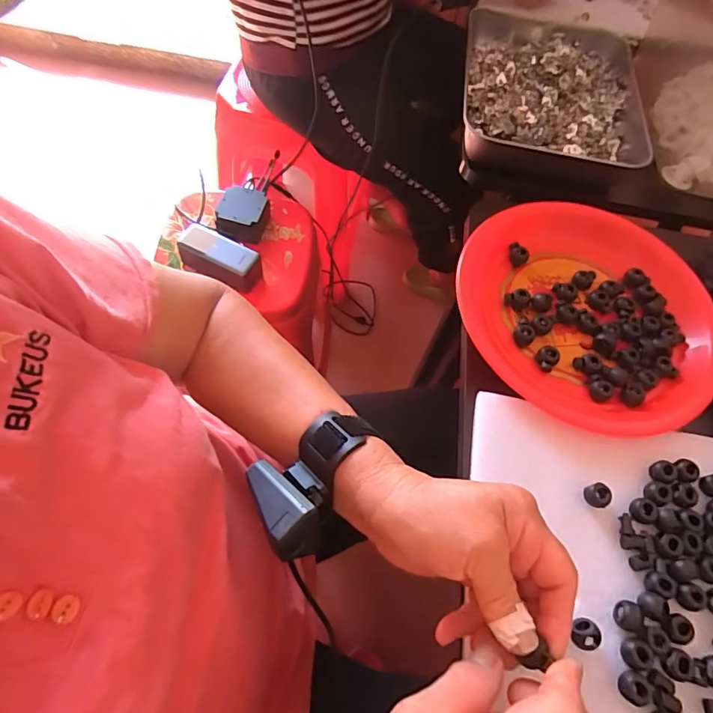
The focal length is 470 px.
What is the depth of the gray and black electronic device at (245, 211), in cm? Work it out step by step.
Opposite edges: (242, 186), (242, 243)
Actual span ~ 9.9 cm
Span in the image = 243 - 186 = 57 px
Depth = focal length * actual span / span in the image = 470 * 9.9 / 57 = 81.6 cm
